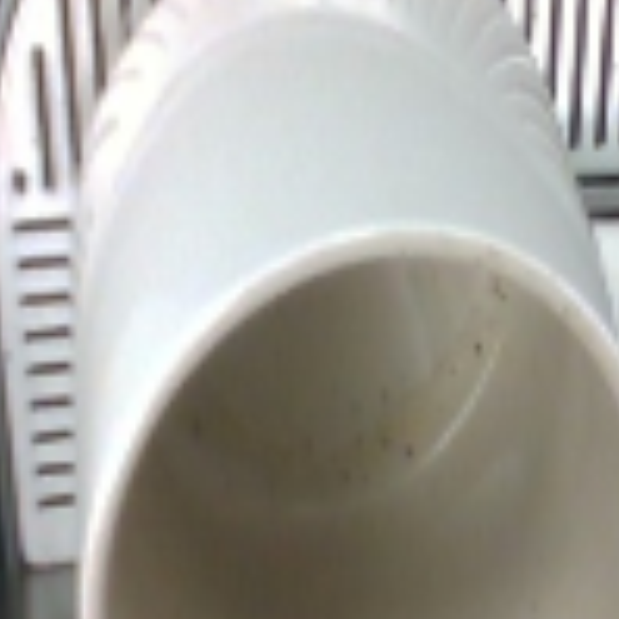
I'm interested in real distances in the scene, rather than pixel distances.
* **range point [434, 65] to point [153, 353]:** 7.0 cm
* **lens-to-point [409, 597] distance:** 31.5 cm
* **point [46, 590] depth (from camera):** 34.1 cm
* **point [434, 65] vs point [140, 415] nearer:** Point [140, 415]
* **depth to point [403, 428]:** 32.9 cm
